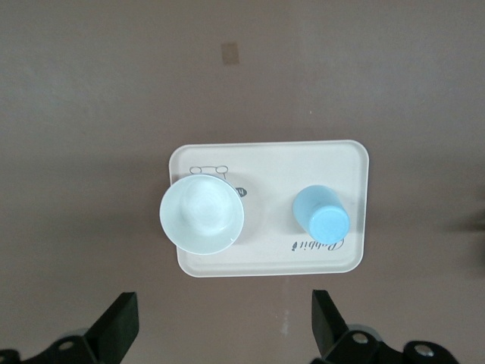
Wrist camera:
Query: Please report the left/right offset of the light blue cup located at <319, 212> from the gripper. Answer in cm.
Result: Probably 10.8 centimetres right.
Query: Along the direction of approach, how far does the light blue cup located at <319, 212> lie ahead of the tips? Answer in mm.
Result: I'd say 223 millimetres.
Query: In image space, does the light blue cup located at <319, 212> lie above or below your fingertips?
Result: The light blue cup located at <319, 212> appears above the fingertips in the photo.
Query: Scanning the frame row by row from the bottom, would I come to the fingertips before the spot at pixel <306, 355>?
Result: No.
